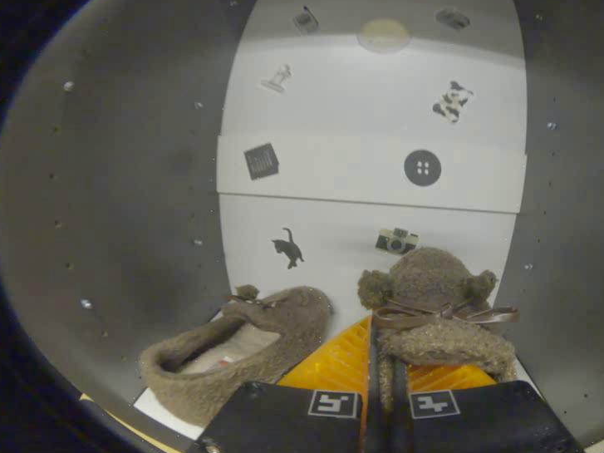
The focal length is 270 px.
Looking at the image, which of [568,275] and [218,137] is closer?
[568,275]

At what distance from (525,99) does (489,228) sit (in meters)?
0.186

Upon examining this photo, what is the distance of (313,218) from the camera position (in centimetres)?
30.0

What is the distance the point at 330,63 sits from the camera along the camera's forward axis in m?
0.245

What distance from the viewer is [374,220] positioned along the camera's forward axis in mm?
280

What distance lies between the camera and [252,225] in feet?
1.069

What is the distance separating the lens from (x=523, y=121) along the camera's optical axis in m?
0.197

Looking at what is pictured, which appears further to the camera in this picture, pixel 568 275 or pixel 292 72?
pixel 292 72

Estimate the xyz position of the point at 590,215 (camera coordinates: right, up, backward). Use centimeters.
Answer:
(20.9, 0.5, -11.0)

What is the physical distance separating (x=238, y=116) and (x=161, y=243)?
0.183m

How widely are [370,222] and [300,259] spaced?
9.9 cm

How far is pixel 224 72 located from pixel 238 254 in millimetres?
260

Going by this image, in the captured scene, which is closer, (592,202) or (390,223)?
(592,202)

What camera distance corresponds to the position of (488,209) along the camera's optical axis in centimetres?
23.6

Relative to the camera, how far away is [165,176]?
0.230m

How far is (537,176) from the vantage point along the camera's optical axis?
0.187 metres

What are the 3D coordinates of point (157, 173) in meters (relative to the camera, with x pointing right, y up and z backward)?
(-0.139, 0.051, -0.216)

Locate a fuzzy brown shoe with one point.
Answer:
(436, 284)
